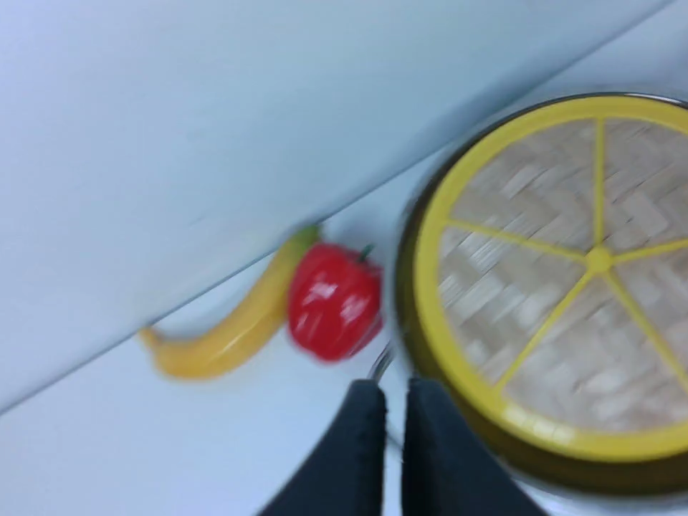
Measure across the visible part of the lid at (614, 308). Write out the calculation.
Real size ≈ 22.6 cm
Opposite edges: (614, 96), (614, 460)
Size in pixels = 460 - 96 = 364 px
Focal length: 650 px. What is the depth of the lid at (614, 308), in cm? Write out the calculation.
Distance from the camera = focal length · real size / size in pixels = 650 · 22.6 / 364 = 40.4 cm
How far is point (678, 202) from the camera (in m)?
0.399
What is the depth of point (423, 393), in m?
0.107
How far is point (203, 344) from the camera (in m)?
0.506
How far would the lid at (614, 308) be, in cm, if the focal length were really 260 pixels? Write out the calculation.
Distance from the camera = focal length · real size / size in pixels = 260 · 22.6 / 364 = 16.1 cm
